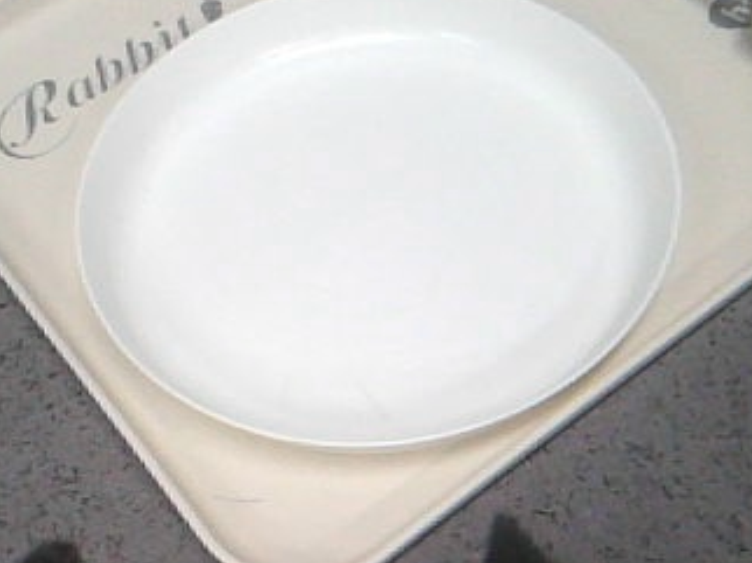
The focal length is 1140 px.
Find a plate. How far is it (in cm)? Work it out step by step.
Position in the image: (381, 204)
Opposite edges: (78, 212), (678, 212)
Span in pixels = 678 - 78 = 600 px
Real span ≈ 18.1 cm
Distance = focal length * real span / span in pixels = 1140 * 18.1 / 600 = 34.4 cm
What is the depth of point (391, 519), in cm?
31.0
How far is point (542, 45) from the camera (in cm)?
38.0
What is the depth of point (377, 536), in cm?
30.8
